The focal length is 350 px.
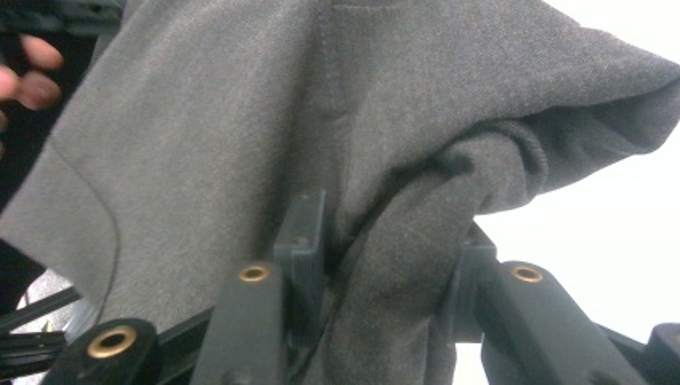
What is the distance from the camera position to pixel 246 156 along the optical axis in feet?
0.418

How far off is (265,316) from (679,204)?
9.09 inches

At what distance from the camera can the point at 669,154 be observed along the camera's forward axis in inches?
7.60

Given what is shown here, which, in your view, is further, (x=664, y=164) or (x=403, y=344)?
(x=664, y=164)

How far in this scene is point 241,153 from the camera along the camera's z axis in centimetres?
12.8

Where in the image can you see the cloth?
(241, 121)

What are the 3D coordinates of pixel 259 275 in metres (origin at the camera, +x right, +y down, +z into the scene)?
(-0.017, 0.018, 0.075)

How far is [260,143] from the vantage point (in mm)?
130

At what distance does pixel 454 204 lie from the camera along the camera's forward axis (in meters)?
0.076

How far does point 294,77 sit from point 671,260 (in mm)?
212

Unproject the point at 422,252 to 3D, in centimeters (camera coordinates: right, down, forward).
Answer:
(1.8, 1.3, 7.6)

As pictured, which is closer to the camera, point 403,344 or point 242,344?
point 242,344

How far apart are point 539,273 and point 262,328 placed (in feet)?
0.186

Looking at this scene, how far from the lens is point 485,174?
75 mm

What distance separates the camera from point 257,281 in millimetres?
72

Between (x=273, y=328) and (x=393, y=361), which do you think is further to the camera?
(x=393, y=361)

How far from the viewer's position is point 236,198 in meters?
0.124

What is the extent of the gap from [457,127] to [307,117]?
75 millimetres
